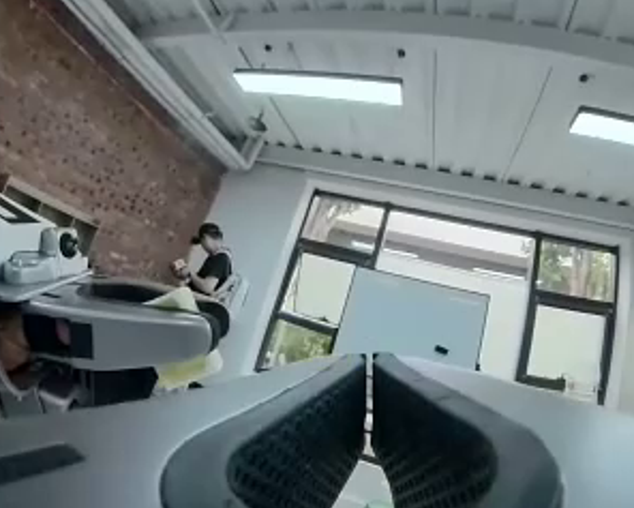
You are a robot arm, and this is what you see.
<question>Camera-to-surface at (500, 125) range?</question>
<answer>2.06 metres</answer>
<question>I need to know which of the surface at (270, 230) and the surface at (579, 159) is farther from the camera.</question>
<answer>the surface at (270, 230)</answer>
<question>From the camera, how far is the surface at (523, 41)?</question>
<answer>1.18 metres</answer>
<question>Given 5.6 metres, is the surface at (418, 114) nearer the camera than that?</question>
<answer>yes</answer>
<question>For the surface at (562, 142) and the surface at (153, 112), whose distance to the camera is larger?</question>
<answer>the surface at (153, 112)</answer>
